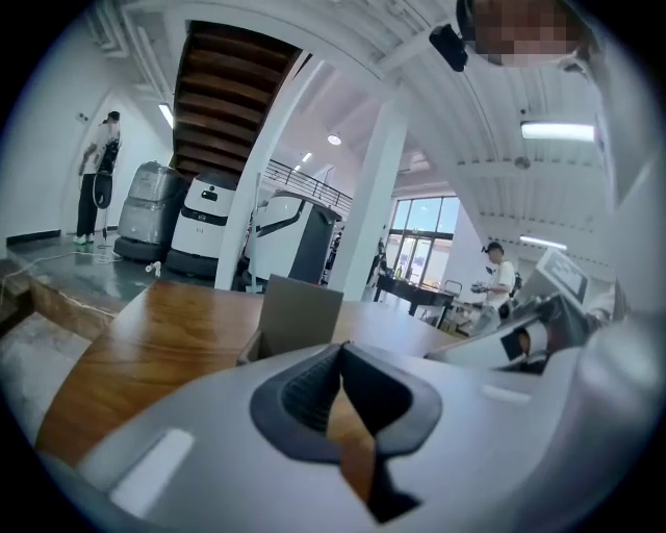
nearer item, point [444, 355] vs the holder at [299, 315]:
point [444, 355]
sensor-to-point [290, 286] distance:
0.5 ft
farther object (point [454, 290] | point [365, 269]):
point [454, 290]
